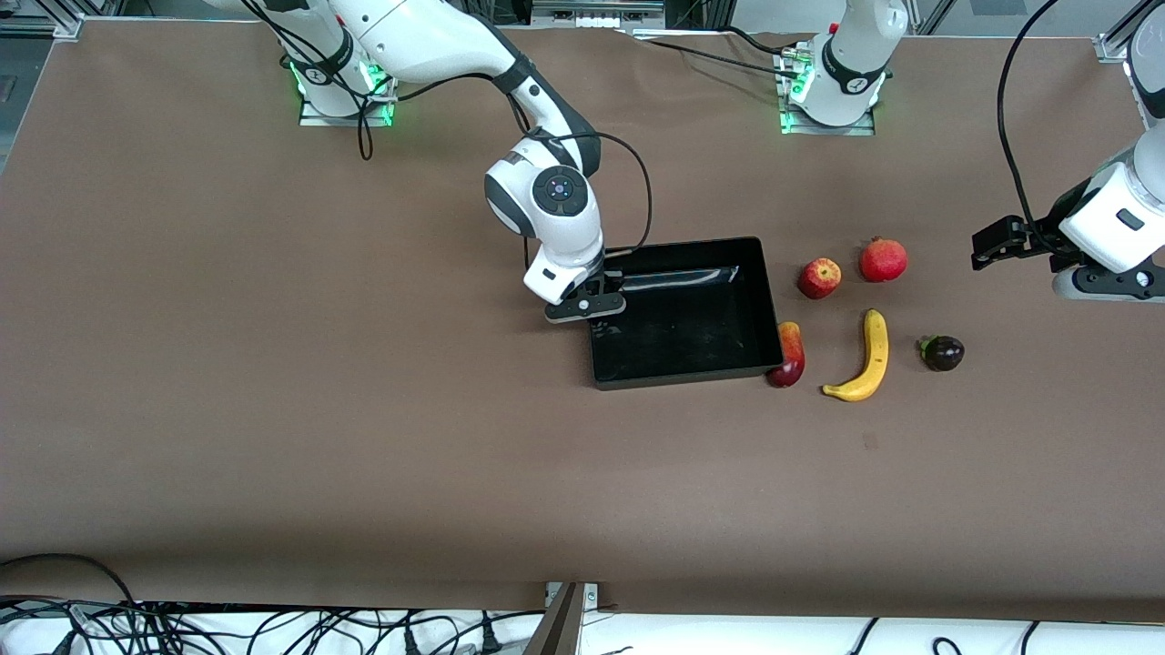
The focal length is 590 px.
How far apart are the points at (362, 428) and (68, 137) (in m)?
0.93
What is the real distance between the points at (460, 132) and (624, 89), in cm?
36.0
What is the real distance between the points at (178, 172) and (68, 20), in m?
0.52
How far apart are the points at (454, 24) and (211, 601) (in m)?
0.95
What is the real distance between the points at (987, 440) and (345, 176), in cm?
131.1
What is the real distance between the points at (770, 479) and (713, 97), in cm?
79.6
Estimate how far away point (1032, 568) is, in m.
0.98
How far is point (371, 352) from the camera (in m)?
1.09
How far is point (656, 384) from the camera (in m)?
1.08
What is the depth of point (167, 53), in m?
1.31
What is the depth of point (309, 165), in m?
1.23
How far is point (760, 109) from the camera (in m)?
1.27
